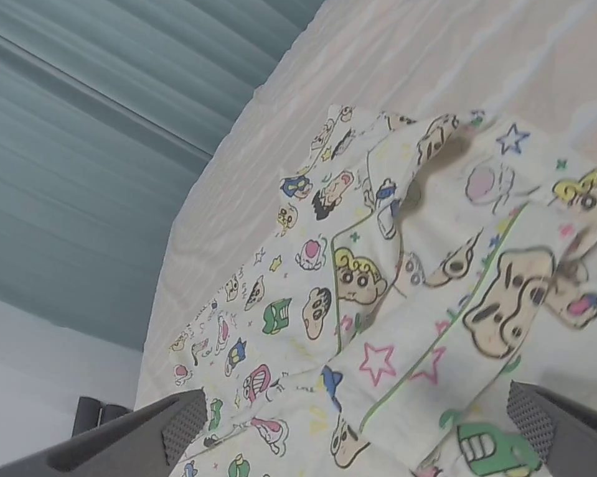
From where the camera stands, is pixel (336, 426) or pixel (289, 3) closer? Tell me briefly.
I'd say pixel (336, 426).

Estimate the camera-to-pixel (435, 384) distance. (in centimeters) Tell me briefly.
About 14.3 centimeters from the camera.

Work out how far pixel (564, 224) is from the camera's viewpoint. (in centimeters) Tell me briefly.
Around 12.2 centimeters.

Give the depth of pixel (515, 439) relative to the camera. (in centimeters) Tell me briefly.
I'd estimate 10.6 centimeters.

